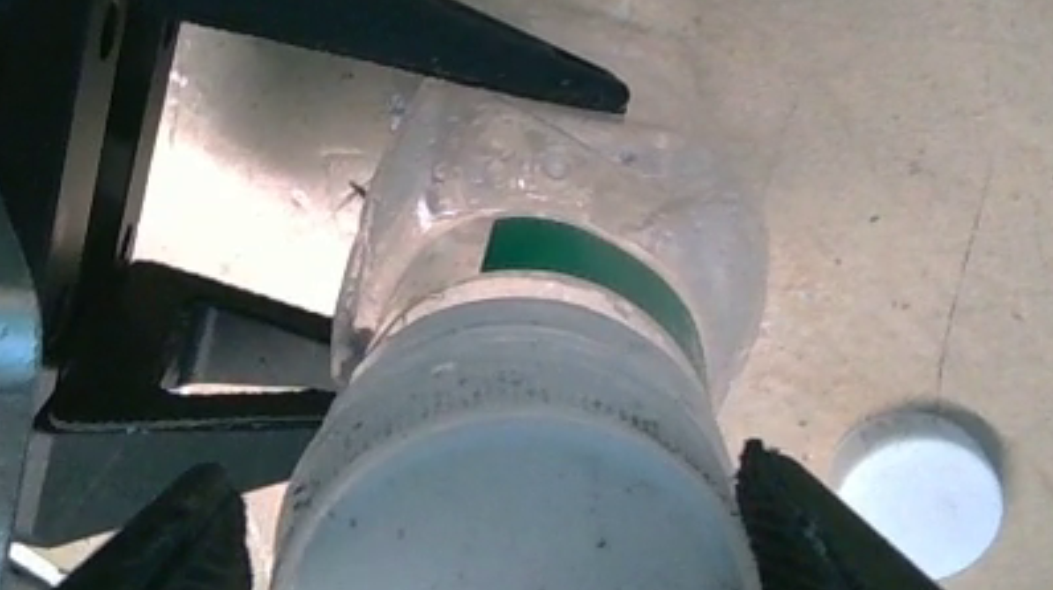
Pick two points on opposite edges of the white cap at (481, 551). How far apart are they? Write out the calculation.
True span ≈ 3.7 cm
Endpoints: (281, 551), (747, 551)
Span in the image = 747 - 281 = 466 px
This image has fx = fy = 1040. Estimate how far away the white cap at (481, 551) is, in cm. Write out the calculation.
Depth = focal length · true span / span in the image = 1040 · 3.7 / 466 = 8.3 cm
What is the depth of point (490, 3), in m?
0.235
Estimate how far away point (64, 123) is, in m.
0.127
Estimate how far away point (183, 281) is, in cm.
19.2
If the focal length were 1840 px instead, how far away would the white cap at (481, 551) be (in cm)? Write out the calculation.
Depth = focal length · true span / span in the image = 1840 · 3.7 / 466 = 14.6 cm
